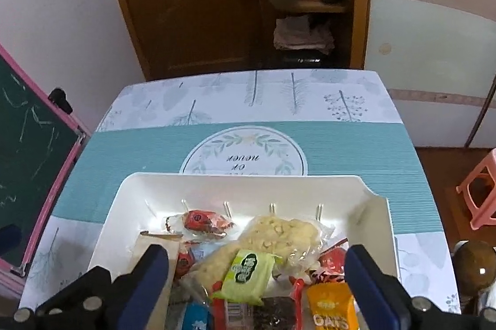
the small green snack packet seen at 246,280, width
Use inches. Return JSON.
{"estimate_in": 1.6}
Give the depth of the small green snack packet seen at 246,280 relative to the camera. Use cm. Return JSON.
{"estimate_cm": 24.4}
